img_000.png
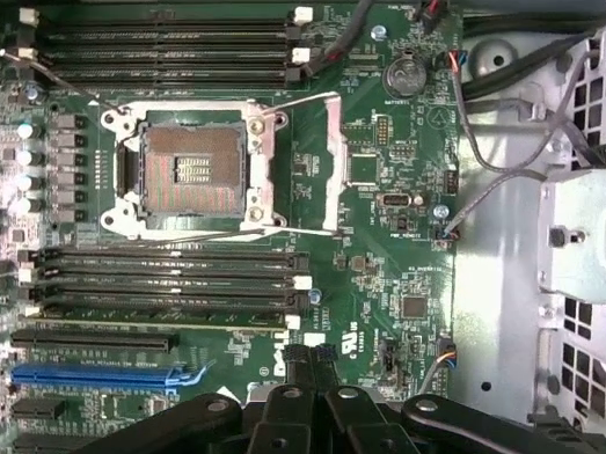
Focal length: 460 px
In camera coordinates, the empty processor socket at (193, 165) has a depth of 25 centimetres.
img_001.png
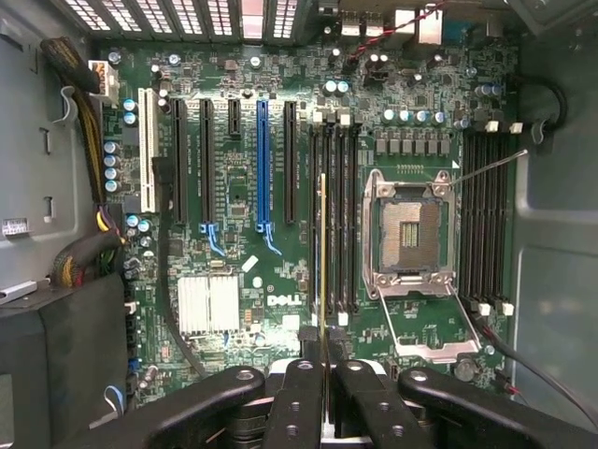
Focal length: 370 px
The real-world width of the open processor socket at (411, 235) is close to 8 centimetres.
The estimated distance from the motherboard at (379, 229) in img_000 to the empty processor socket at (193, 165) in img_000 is 11 centimetres.
